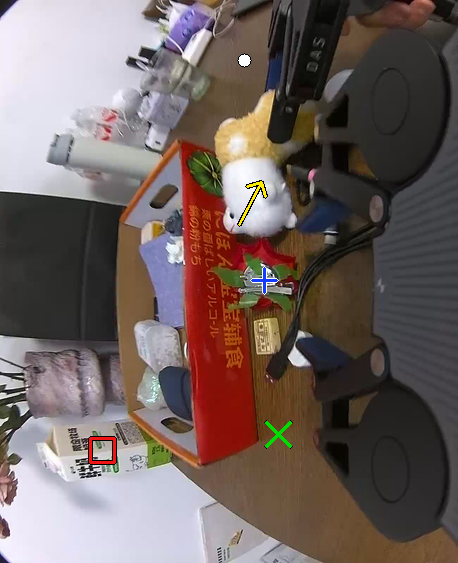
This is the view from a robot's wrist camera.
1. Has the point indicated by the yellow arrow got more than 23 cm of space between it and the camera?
no
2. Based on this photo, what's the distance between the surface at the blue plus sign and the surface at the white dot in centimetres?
Around 34.8 cm, point to point.
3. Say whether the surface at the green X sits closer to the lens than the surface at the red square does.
yes
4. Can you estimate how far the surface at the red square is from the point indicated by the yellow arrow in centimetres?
Just about 41.0 cm.
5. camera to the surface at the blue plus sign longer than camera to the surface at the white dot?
no
